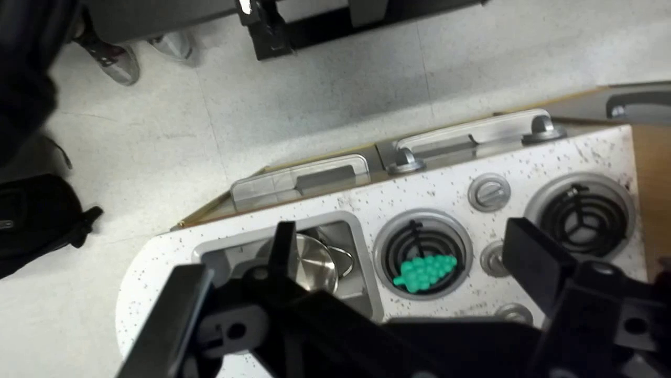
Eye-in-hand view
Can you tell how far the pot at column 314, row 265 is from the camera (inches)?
22.9 in
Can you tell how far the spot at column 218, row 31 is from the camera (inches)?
41.0 in
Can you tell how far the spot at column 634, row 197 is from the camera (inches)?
20.1 in
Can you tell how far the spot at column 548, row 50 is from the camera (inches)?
39.0 in
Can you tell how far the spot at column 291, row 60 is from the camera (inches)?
41.1 in
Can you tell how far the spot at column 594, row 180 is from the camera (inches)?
19.8 in
